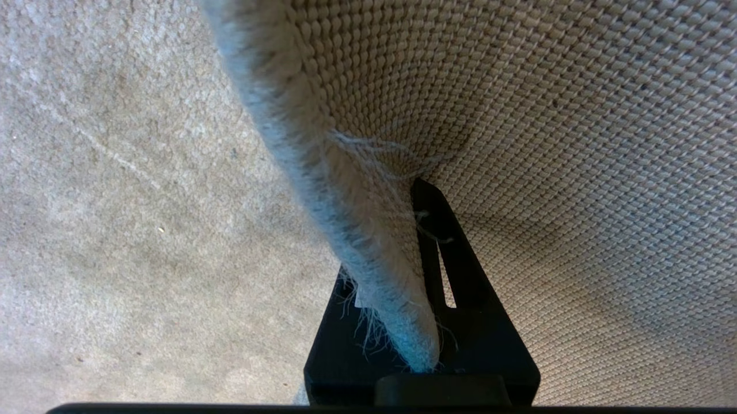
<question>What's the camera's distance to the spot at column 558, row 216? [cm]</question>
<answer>16.6cm.</answer>
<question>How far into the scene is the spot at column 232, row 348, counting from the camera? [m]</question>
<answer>0.308m.</answer>
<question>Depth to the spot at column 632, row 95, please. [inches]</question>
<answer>5.2in.</answer>
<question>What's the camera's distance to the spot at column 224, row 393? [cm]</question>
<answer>36.5cm.</answer>
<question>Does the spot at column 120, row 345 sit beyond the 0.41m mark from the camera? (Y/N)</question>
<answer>N.</answer>
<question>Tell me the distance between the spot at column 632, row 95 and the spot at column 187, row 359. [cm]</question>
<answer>36.6cm.</answer>
